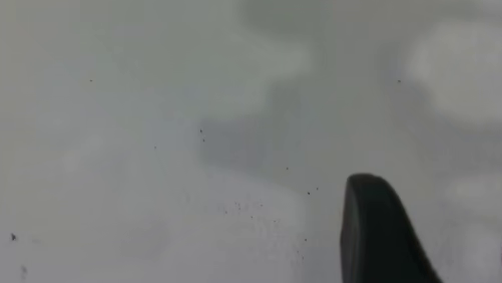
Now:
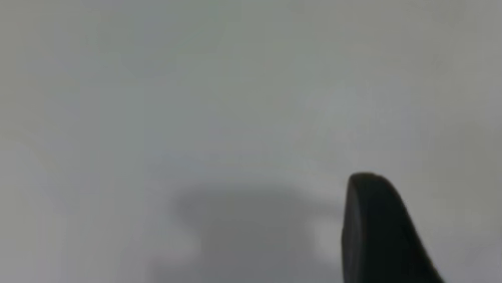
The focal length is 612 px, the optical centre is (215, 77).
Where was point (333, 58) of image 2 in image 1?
[367, 96]
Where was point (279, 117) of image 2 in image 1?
[290, 191]
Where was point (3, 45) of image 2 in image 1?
out of view
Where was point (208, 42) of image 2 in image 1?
[175, 83]
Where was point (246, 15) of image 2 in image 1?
[227, 36]
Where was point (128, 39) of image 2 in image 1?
[58, 87]
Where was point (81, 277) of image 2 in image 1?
out of view
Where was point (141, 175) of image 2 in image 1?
[103, 280]
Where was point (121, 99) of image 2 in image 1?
[61, 176]
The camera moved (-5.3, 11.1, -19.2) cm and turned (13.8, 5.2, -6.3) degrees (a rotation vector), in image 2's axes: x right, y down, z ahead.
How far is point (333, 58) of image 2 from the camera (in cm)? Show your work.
Match in image 1: (367, 96)
Lens distortion: small
With the camera's turn undone = (367, 96) rotated by (-13.8, -5.2, 6.3) degrees = (303, 260)
Shift in y = 260 - 58 = 202 px
Pixels from centre = 260 - 77 = 183 px
Depth = (focal length * move down - pixels from centre * move ahead) / shift = (612 * 11.1 - 183 * (-19.2)) / 202 = (6793.2 - (-3513.6)) / 202 = 10306.8 / 202 = 51.0 cm
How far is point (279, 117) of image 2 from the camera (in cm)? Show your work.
Match in image 1: (290, 191)
Lens distortion: small
With the camera's turn undone = (290, 191) rotated by (-13.8, -5.2, 6.3) degrees = (215, 358)
Shift in y = 358 - 117 = 241 px
Pixels from centre = 358 - 77 = 281 px
Depth = (focal length * move down - pixels from centre * move ahead) / shift = (612 * 11.1 - 281 * (-19.2)) / 241 = (6793.2 - (-5395.2)) / 241 = 12188.4 / 241 = 50.6 cm
